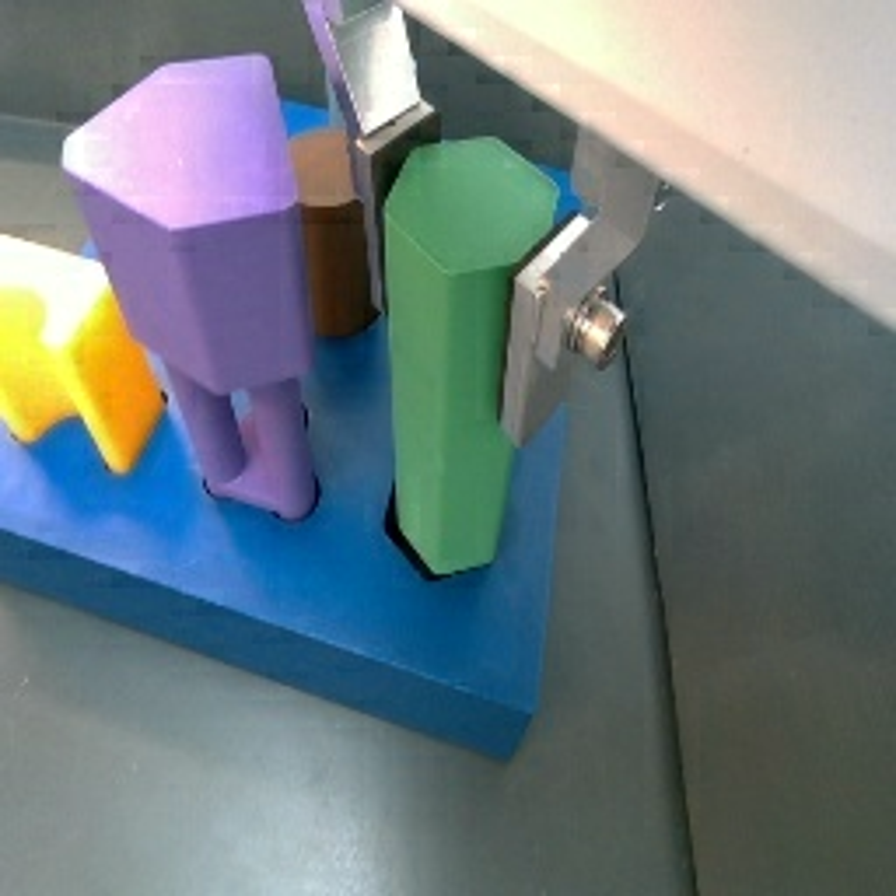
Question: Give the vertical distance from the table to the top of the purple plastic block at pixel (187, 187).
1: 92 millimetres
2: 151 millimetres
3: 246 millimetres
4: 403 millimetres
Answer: 2

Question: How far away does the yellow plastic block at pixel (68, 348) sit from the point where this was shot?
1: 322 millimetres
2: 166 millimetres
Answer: 2

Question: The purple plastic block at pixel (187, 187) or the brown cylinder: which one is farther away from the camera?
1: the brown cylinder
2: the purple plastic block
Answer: 1

